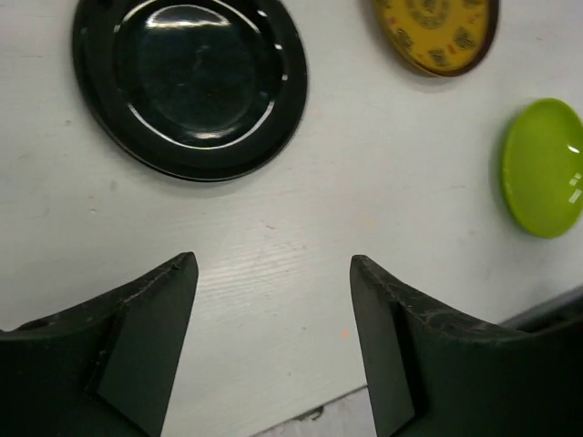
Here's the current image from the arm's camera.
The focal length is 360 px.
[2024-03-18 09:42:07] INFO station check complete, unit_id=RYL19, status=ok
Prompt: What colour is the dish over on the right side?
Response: Bright lime green

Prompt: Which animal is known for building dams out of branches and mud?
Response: The beaver

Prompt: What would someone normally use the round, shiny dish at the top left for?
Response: Serving or eating food

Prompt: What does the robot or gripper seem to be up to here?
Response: It seems to be handling or arranging dishes on a table, though the exact task isn't clear.

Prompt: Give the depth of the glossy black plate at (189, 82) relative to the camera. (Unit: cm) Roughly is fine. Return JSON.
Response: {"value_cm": 24}

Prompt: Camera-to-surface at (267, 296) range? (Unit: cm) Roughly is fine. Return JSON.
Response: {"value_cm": 27}

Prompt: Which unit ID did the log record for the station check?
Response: The log recorded the unit ID RYL19.

